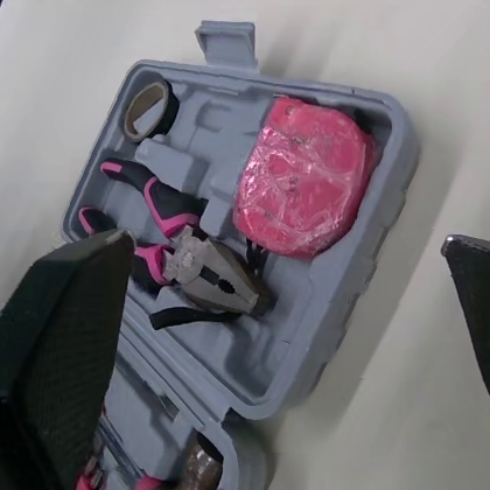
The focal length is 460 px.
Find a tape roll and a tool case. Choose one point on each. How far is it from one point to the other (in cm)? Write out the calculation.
Tape roll: pixel (156, 92), depth ≈ 25.3 cm
Tool case: pixel (208, 378), depth ≈ 17.3 cm
Offset in the image plane ≈ 13.4 cm
Depth offset = 25.3 − 17.3 = 8.0 cm
Straight-line distance = √(offset in the image plane² + depth offset²) = √(13.4² + 8.0²) = 15.6 cm
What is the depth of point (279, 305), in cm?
17.0
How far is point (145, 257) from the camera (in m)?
0.211
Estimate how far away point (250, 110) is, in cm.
20.7
